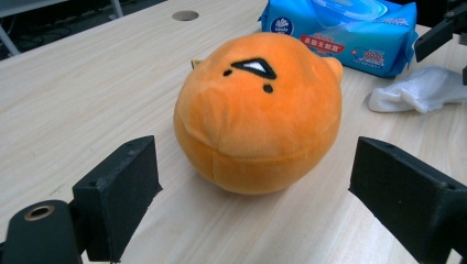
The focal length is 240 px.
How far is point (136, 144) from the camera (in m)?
0.085
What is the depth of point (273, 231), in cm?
17.9
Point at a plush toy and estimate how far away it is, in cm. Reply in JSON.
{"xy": [259, 113], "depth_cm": 12.6}
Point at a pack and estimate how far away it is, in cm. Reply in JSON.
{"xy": [343, 36], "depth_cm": 30.4}
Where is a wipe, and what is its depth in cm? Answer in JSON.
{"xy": [419, 90], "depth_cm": 26.1}
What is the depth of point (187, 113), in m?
0.136
